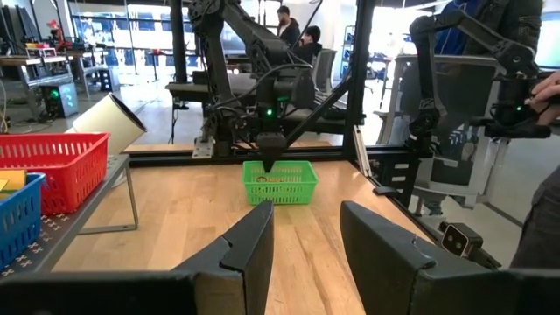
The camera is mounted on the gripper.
Operator: The blue basket seen at (20, 206) is fixed in place. Closer to the camera or farther from it: which way does the green basket seen at (284, 186) have to go to reach it?
Robot: Closer
Operator: Assess: is the green basket seen at (284, 186) narrow enough for a finger spread of 35cm? Yes or no?
Robot: Yes
Operator: which direction does the green basket seen at (284, 186) need to be dragged to reach the blue basket seen at (20, 206), right or left?
Robot: Left
